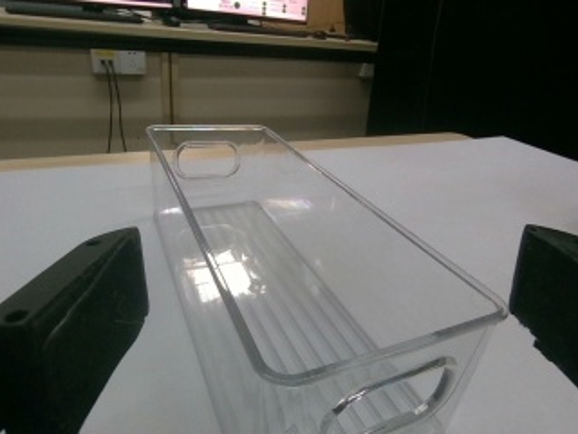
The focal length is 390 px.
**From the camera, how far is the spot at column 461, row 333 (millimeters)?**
~135 mm.

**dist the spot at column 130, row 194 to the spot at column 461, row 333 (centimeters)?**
~31.6 cm.

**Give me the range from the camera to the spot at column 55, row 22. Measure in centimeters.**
~114.2 cm.

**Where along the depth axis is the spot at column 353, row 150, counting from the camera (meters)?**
~0.544 m.

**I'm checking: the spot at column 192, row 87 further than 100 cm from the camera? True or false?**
True.

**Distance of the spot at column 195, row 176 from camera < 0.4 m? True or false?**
True.

